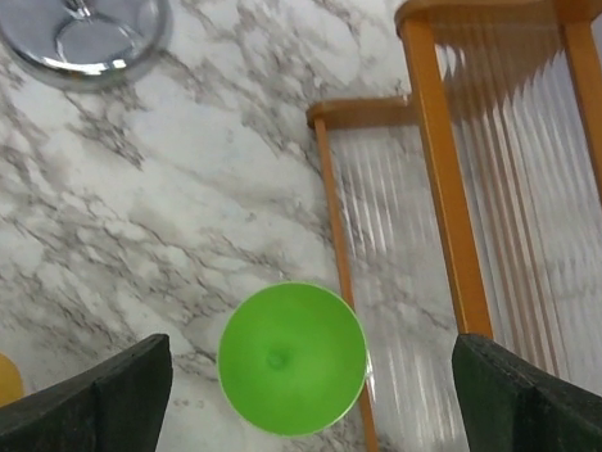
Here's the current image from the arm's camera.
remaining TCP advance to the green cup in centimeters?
roughly 10.6 centimetres
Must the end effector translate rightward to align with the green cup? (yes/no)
no
